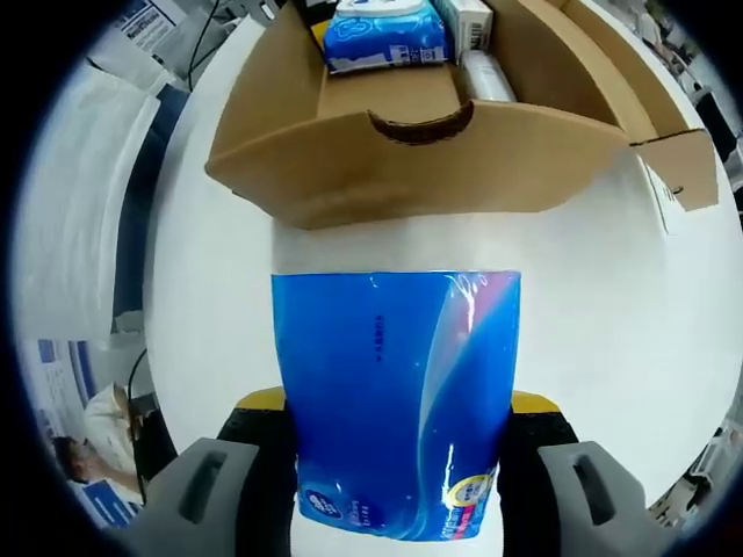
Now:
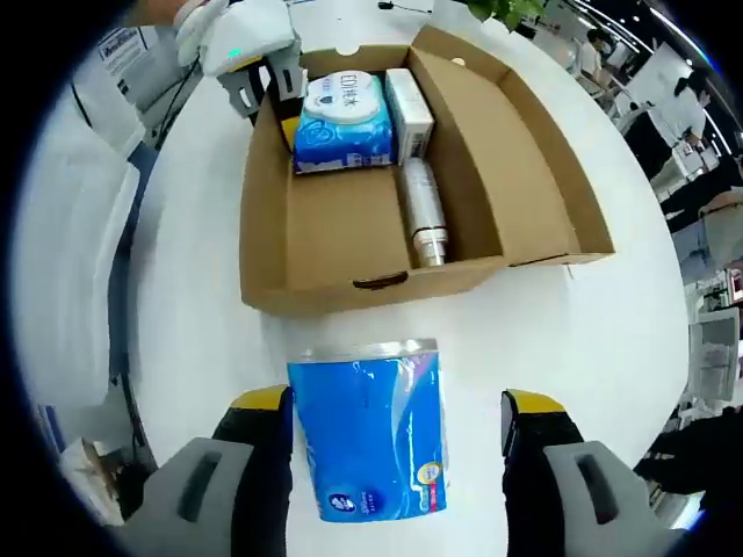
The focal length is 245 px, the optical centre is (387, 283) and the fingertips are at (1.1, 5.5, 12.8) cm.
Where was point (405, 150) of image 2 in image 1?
[462, 42]
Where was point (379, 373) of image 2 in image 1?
[413, 294]
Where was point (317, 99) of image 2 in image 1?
[351, 2]
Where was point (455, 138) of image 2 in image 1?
[520, 17]
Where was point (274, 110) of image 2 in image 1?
[301, 16]
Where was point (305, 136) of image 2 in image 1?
[337, 30]
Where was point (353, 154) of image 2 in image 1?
[397, 47]
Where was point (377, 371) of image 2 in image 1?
[411, 292]
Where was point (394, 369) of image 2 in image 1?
[441, 292]
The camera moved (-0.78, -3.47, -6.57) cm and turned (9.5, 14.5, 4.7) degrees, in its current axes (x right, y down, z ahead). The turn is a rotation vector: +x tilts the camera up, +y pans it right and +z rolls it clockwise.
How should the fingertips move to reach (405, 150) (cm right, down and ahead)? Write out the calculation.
Same point in image 1: (462, 42)
Lens distortion: too large to triangulate
Estimated depth ≈ 21.7 cm
Right of the camera ≈ 1.8 cm
Down from the camera ≈ -13.2 cm
Offset = (right, down, depth) − fingertips = (1.8, -13.2, 21.7) − (1.1, 5.5, 12.8) = (0.7, -18.7, 8.9) cm
If I closed now, would that point be between the fingertips? no
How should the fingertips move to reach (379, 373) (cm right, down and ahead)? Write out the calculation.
Same point in image 1: (413, 294)
Lens distortion: small
With the camera's turn undone = (413, 294) rotated by (-9.5, -14.5, -4.7) degrees = (353, 336)
Shift in y = 336 − 373 = -37 px
Pixels from centre = 336 − 283 = 53 px
Depth = (focal length × move down − pixels from centre × move ahead) ÷ shift = (245 × (-3.47) − 53 × (-6.57)) ÷ (-37) = (-850.15 − (-348.21)) ÷ (-37) = -501.94 ÷ (-37) = 13.6 cm
Right of the camera ≈ -0.5 cm
Down from the camera ≈ 5.2 cm
Offset = (right, down, depth) − fingertips = (-0.5, 5.2, 13.6) − (1.1, 5.5, 12.8) = (-1.6, -0.3, 0.8) cm
If I closed now, would that point be between the fingertips? maybe
